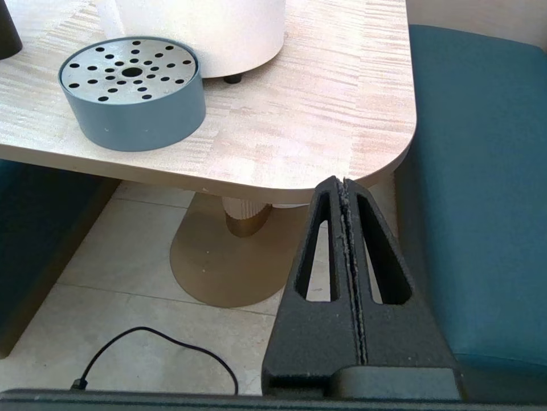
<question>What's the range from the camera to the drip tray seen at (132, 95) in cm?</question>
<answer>31.8</answer>
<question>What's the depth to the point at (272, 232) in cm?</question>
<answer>119.4</answer>
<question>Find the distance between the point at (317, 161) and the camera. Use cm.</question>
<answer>33.8</answer>
